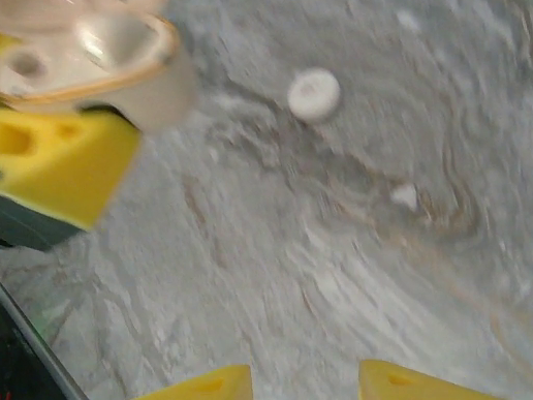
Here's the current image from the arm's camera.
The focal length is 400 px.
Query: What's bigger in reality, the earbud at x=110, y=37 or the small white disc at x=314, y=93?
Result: The small white disc.
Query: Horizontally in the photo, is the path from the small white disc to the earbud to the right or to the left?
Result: Left.
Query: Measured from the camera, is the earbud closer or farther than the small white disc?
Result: Closer.
